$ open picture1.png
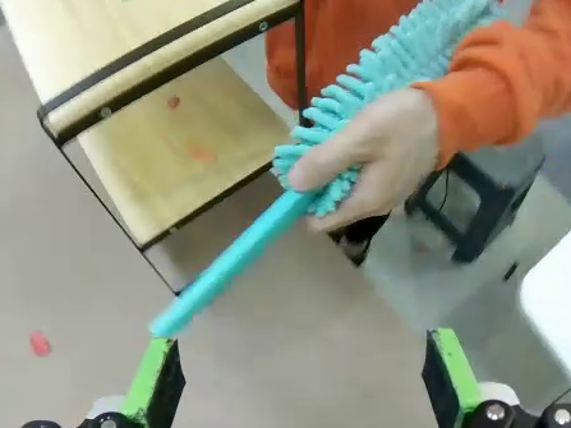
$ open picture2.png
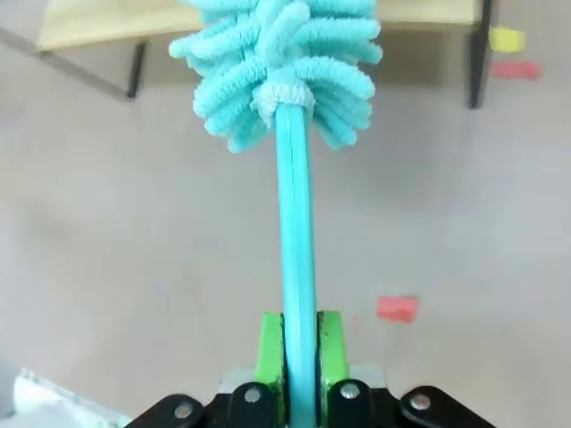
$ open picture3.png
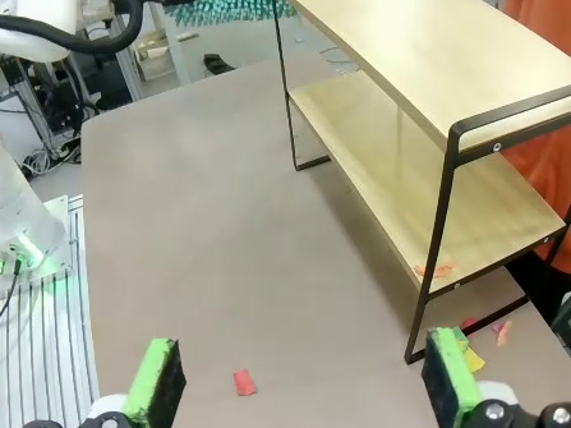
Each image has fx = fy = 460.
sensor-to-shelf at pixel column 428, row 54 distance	0.387 m
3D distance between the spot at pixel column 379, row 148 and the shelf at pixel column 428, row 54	0.201 m
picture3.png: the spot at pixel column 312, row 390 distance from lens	0.540 m
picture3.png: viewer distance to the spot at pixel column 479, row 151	0.305 m
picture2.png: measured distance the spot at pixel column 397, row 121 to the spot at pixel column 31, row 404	0.789 m
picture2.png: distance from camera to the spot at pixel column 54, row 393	0.716 m
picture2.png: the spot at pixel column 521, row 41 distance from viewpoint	0.399 m
